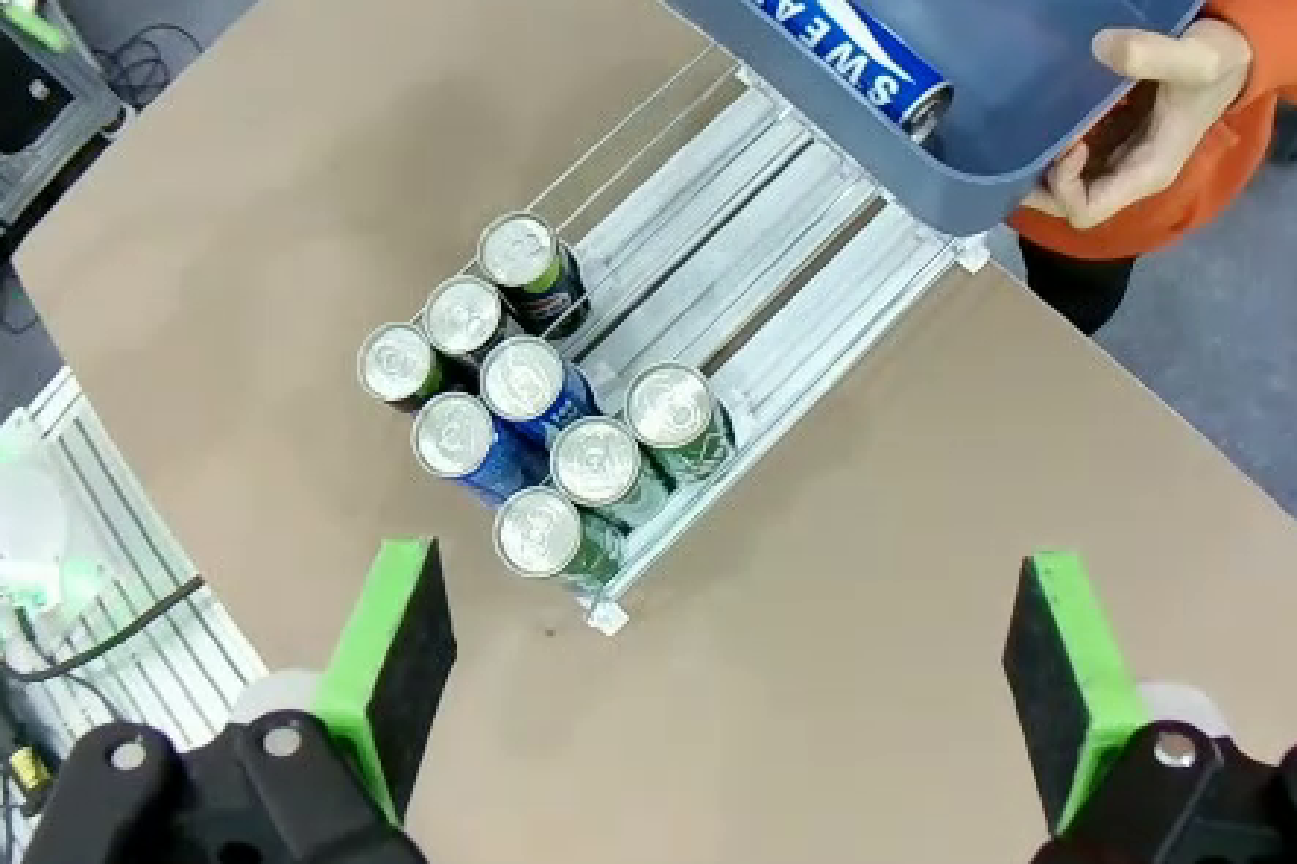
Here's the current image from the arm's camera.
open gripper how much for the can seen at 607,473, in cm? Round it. roughly 5 centimeters
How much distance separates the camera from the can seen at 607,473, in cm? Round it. roughly 59 centimeters
